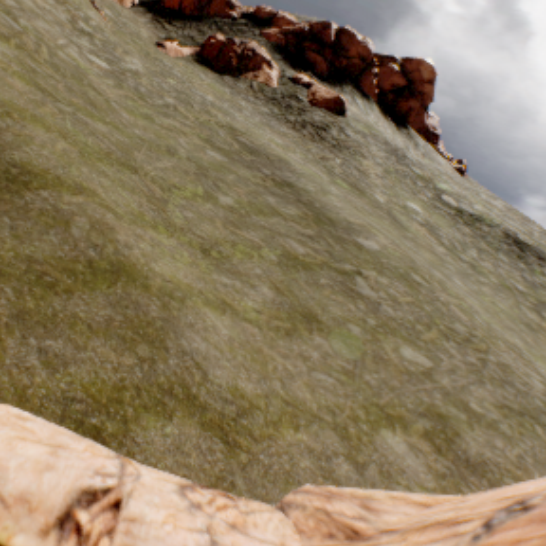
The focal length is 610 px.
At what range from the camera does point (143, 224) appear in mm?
15318

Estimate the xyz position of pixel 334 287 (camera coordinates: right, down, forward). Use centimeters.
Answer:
(175, 26, 1946)

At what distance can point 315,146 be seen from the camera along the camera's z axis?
37802 mm

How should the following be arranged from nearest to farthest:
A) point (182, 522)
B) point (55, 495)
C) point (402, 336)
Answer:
point (55, 495) → point (182, 522) → point (402, 336)

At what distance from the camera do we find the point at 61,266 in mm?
11613

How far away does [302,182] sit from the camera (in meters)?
28.0

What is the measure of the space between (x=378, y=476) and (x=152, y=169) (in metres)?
11.5

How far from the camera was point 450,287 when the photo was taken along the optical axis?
25.7 meters

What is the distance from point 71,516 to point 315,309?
36.0 ft

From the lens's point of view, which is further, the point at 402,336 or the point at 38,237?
the point at 402,336

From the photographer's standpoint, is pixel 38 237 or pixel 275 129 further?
pixel 275 129

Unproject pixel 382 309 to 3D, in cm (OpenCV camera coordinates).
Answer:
(317, 93, 1978)

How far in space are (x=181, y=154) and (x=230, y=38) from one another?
26357mm

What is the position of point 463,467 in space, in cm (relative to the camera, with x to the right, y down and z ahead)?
(387, 392, 1461)

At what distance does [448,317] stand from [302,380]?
9.76 meters

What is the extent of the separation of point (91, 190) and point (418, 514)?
974 cm

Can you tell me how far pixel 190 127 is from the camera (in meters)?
27.1

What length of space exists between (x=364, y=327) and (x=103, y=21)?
27.3m

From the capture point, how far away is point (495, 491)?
10.4m

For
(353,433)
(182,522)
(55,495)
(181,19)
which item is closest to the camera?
(55,495)

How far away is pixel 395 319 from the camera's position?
1966 cm

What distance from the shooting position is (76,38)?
27.9m
